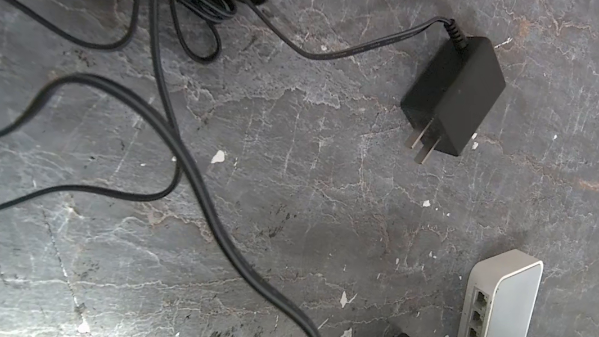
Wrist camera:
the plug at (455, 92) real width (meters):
0.040
